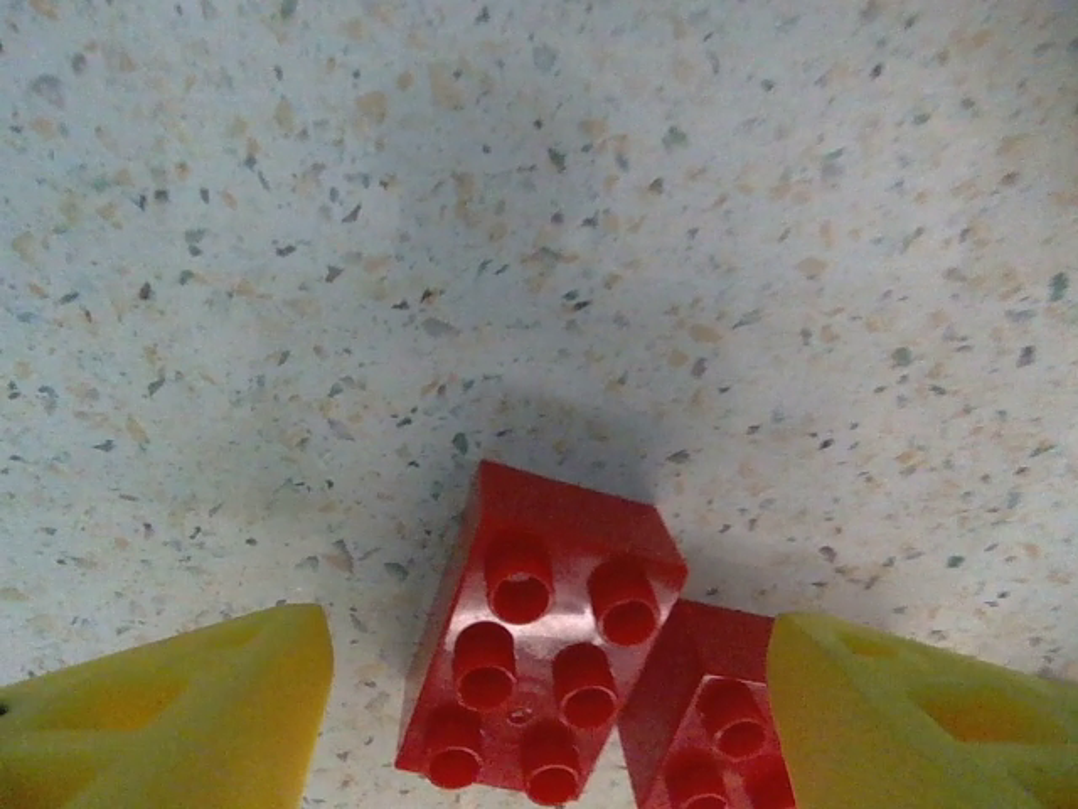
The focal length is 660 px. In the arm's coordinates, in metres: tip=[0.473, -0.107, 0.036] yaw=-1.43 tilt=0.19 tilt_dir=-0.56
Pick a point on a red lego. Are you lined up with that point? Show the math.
Red lego: pixel (563, 580)
Where the gripper would land: (545, 631)
Gap right in the picture ≈ 0.002 m
Gap up in the picture ≈ 0.009 m
Picture right, in the arm's axes = (cos(yaw), sin(yaw)) = (cos(-1.43), sin(-1.43)) = (0.140, -0.990)
Picture up, in the arm's axes = (-sin(yaw), cos(yaw)) = (0.990, 0.140)
Move = gap right × picture right + gap up × picture up = 0.002 × (0.140, -0.990) + 0.009 × (0.990, 0.140) = (0.009, -0.001) m
Target = tip + move = (0.473, -0.107) + (0.009, -0.001) = (0.482, -0.108) m
Length of the move = √(0.009² + (-0.001)²) = 0.009 m
Lined up (within 0.02 m)? 0.009 < 0.02, so yes
